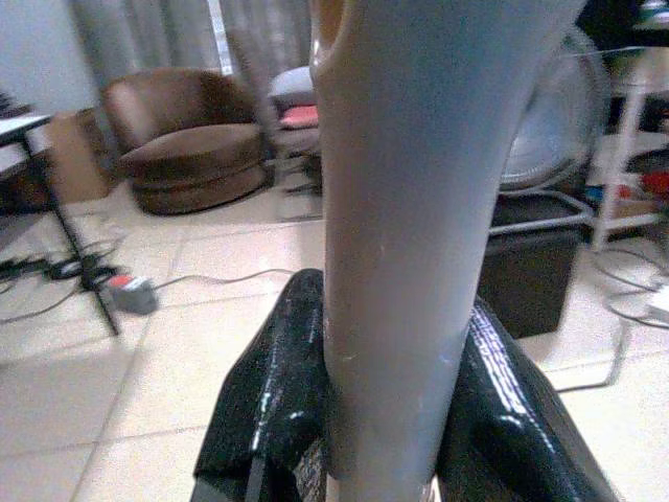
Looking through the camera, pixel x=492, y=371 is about 6 centimetres away.
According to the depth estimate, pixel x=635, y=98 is 120 centimetres from the camera.
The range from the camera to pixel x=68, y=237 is 109 centimetres.
